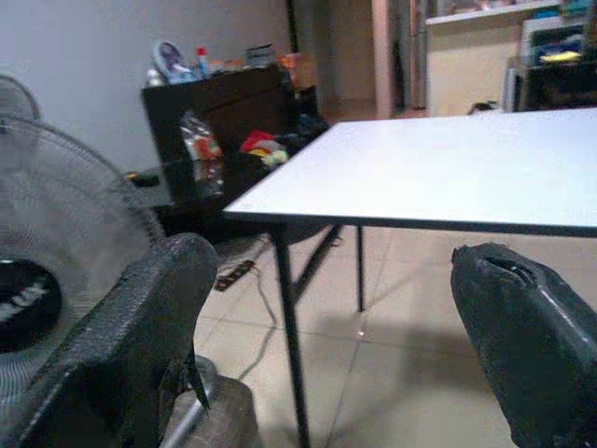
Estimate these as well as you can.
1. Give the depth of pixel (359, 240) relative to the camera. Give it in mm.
Roughly 1152 millimetres.
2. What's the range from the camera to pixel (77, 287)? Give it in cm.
The camera is 39.7 centimetres from pixel (77, 287).
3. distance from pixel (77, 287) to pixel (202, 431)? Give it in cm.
I get 27.6 centimetres.
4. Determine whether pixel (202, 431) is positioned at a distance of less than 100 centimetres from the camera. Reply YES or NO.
YES
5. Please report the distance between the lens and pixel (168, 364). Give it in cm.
Around 7.3 centimetres.
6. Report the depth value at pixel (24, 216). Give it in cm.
Maybe 36.9 centimetres.
